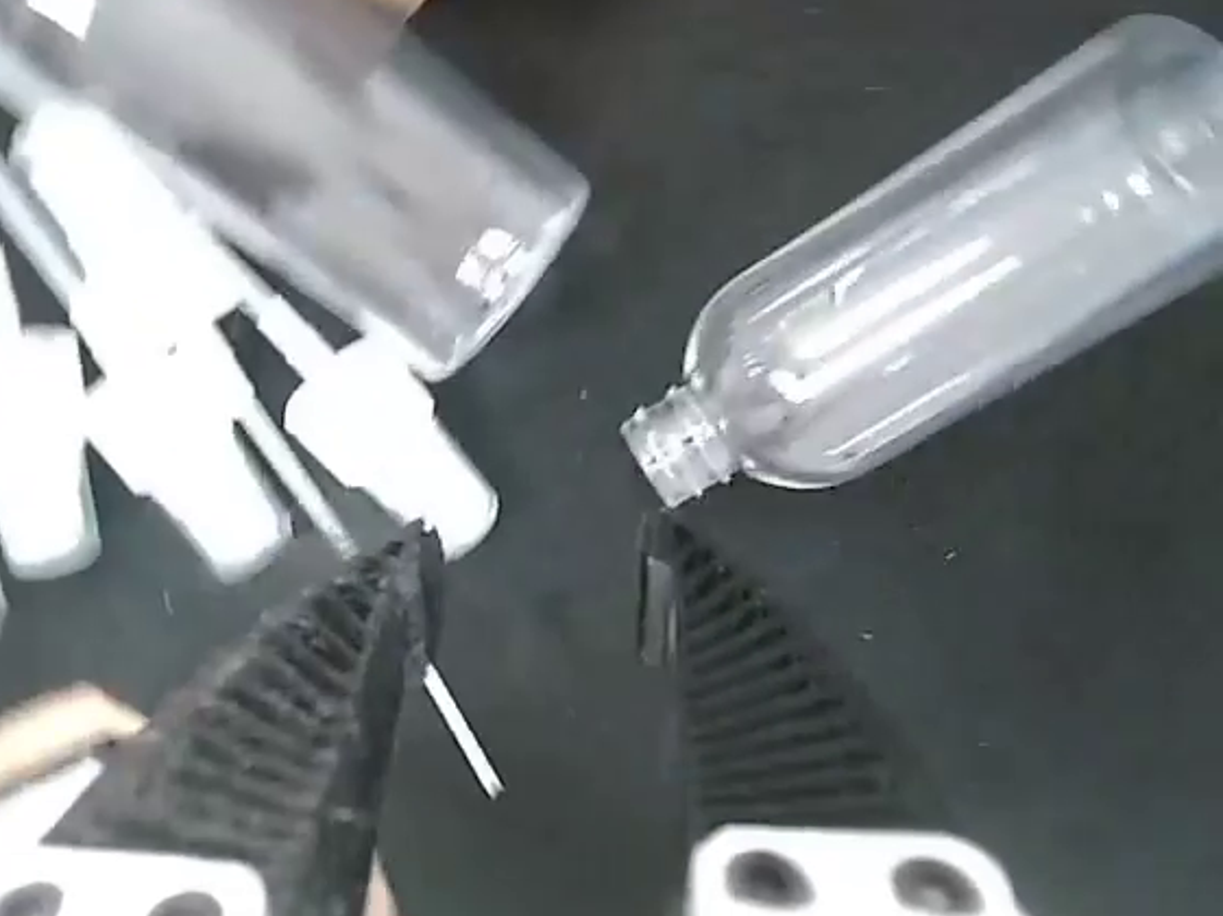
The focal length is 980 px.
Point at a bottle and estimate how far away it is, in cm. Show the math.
Position in the image: (1064, 214)
Opposite edges: (883, 184), (1015, 384)
Size in pixels = √((1015 − 883)² + (384 − 184)²) = 240 px
True size ≈ 4.3 cm
Depth = focal length × true size / size in pixels = 980 × 4.3 / 240 = 17.6 cm
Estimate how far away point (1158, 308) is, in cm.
20.2
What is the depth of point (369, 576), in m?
0.12
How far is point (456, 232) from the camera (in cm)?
16.4
